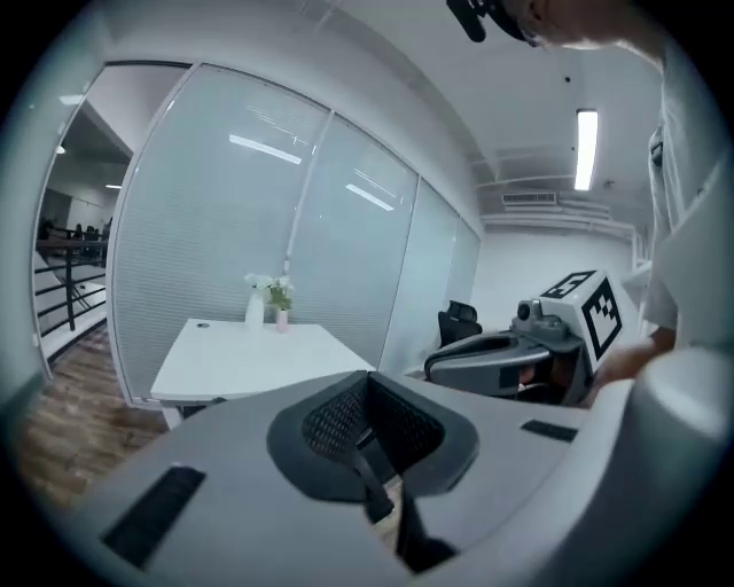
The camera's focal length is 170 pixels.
range to point (x=520, y=321): 15 cm.
the desk located at (x=247, y=357) z-depth: 57 cm.
nearer the camera, point (x=367, y=241) or point (x=462, y=181): Point (x=367, y=241).
est. distance point (x=462, y=181) to the desk located at (x=247, y=357): 304 cm.
depth reading for point (x=354, y=257): 131 cm.
lens-to-point (x=396, y=205) distance: 147 cm.
point (x=437, y=225) z-depth: 190 cm.
